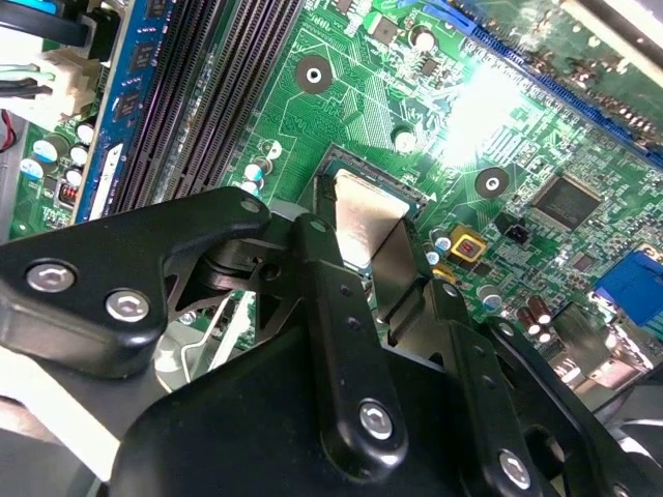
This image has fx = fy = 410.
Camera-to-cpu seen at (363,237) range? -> about 0.158 m
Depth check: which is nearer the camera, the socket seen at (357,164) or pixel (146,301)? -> pixel (146,301)
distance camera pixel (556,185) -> about 0.152 m
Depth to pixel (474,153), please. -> about 0.147 m
